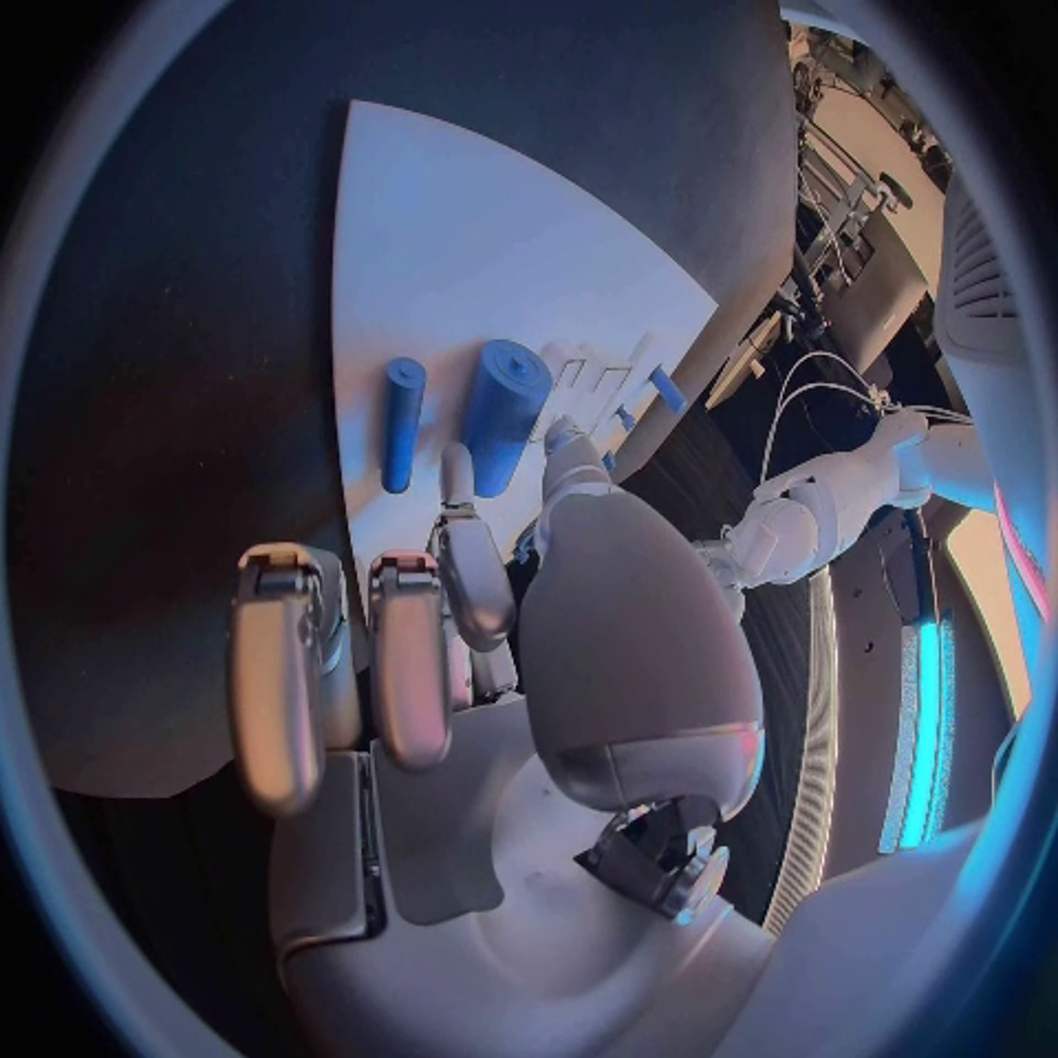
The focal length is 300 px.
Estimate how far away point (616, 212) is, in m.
0.11
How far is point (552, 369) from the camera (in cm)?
15.7
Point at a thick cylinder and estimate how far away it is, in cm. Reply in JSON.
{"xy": [505, 413], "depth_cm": 12.1}
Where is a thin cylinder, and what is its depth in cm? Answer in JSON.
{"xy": [400, 422], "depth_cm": 9.9}
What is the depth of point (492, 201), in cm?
7.7
